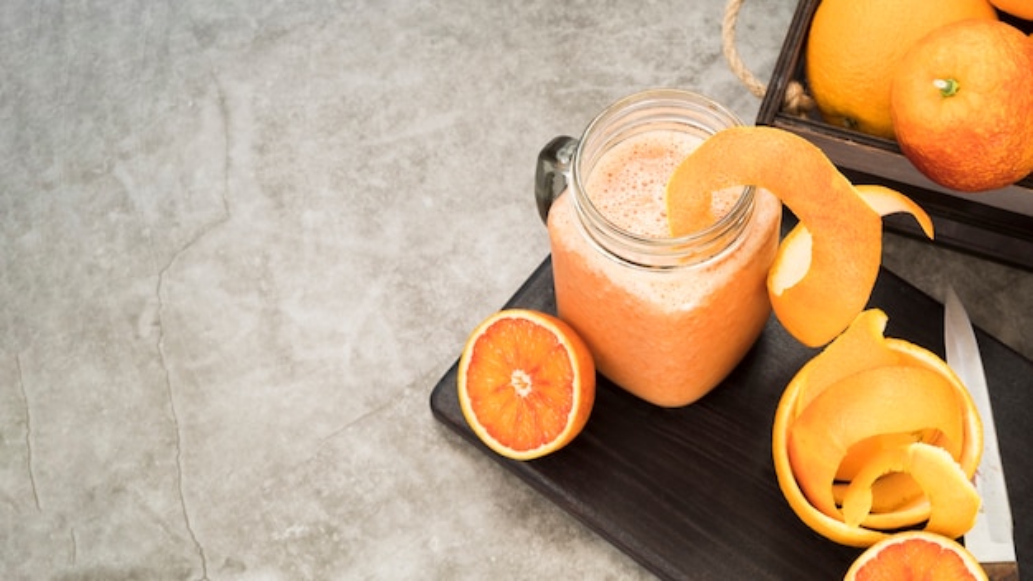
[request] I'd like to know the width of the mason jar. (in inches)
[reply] Roughly 3.7 inches
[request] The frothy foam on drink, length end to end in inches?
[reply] Roughly 2.4 inches
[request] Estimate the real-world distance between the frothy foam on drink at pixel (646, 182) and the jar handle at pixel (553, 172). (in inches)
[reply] Roughly 1.6 inches
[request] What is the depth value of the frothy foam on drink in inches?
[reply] Roughly 26.9 inches
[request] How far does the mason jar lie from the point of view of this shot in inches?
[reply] Roughly 25.8 inches
